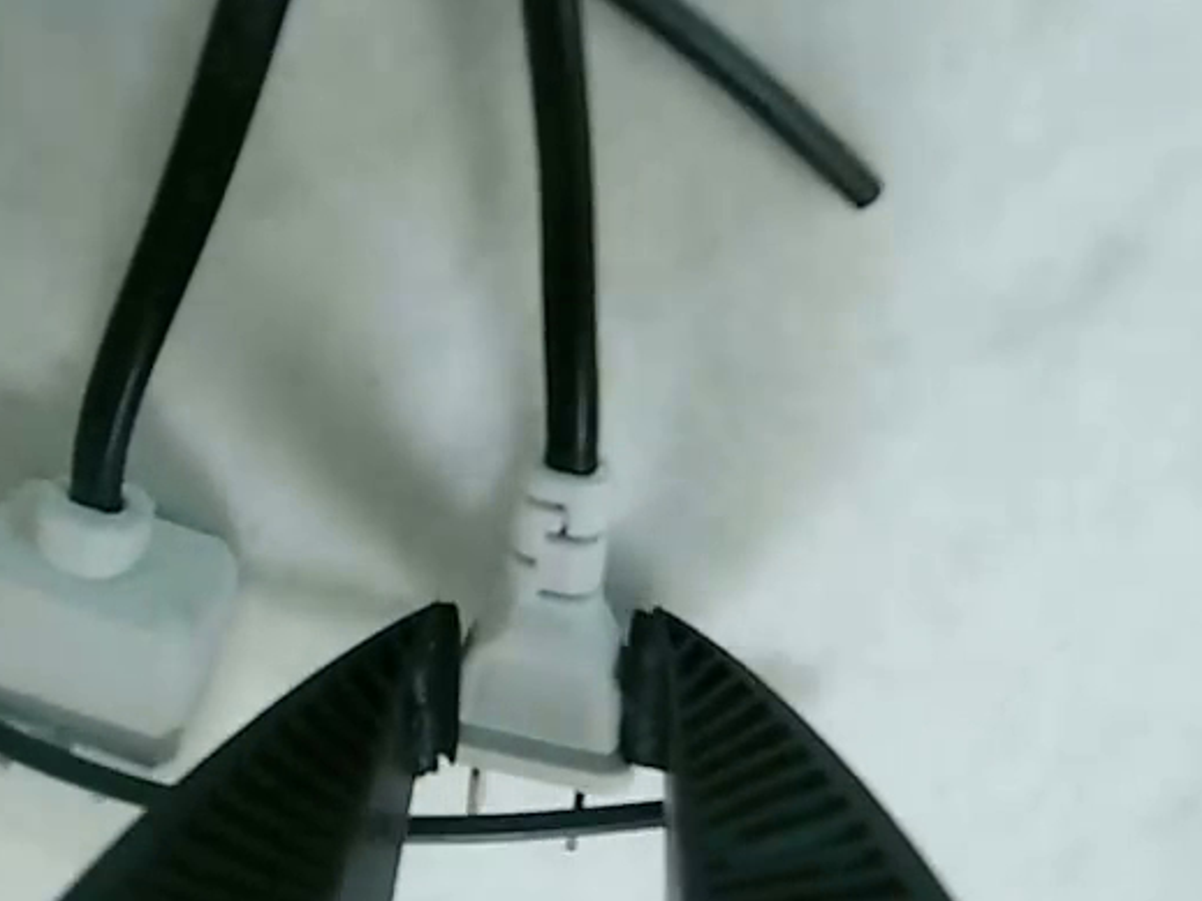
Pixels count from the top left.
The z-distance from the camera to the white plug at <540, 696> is 11.9cm.
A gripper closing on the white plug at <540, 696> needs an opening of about 1.6cm.
